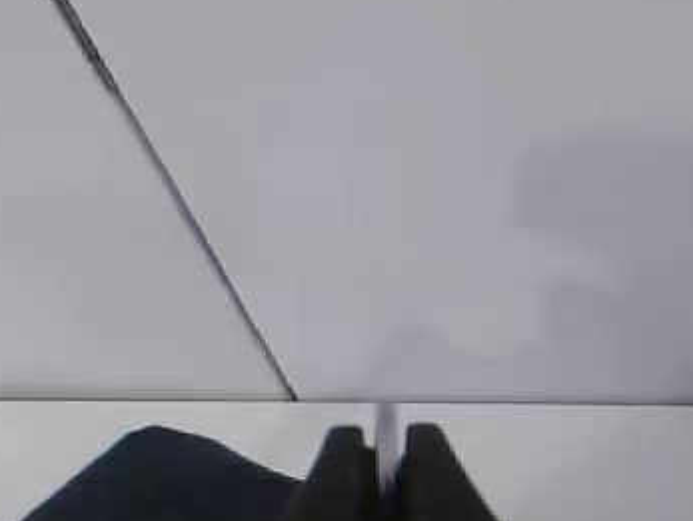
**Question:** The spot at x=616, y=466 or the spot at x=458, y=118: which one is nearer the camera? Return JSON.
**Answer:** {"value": "spot at x=458, y=118"}

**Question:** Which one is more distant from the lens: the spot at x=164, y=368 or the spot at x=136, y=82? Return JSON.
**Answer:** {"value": "spot at x=164, y=368"}

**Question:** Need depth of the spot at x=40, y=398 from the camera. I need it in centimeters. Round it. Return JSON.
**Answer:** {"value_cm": 47}

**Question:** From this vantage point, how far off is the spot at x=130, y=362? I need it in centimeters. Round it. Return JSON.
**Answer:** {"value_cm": 42}

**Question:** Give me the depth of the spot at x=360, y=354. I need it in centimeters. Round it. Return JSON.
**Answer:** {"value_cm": 37}

